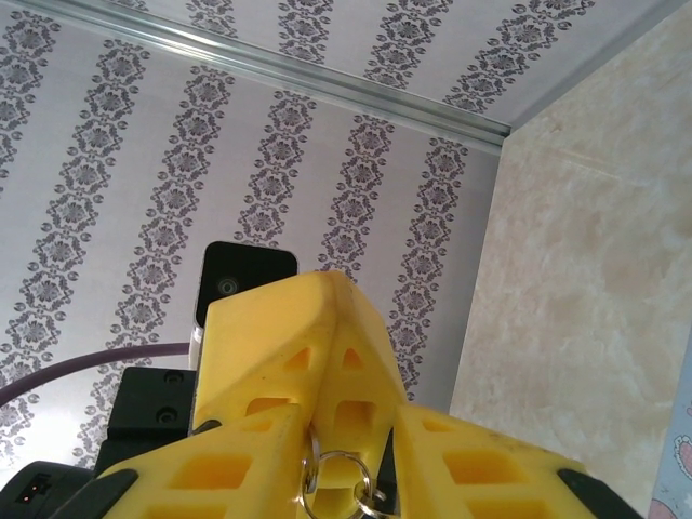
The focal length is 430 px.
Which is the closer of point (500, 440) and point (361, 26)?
point (500, 440)

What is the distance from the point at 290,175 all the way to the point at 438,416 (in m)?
0.627

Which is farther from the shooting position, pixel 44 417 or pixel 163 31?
pixel 163 31

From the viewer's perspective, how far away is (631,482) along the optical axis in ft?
0.969

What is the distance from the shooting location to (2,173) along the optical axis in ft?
2.020

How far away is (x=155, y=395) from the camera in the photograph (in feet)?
0.468

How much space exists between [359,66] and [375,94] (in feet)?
0.185

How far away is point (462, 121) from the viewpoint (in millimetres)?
700

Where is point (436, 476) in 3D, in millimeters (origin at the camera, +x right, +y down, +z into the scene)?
(13, 31, 62)

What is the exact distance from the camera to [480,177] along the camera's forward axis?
716 mm

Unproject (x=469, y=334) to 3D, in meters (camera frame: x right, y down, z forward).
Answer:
(0.178, 0.101, 0.611)

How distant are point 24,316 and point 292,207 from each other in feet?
1.373

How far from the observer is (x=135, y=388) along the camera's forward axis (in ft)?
0.468

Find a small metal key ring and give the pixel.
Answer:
(334,487)

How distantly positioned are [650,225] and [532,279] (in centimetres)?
16.1

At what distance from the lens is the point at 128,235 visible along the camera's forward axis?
0.633 m

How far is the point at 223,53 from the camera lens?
66.1 cm

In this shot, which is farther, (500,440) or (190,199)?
(190,199)
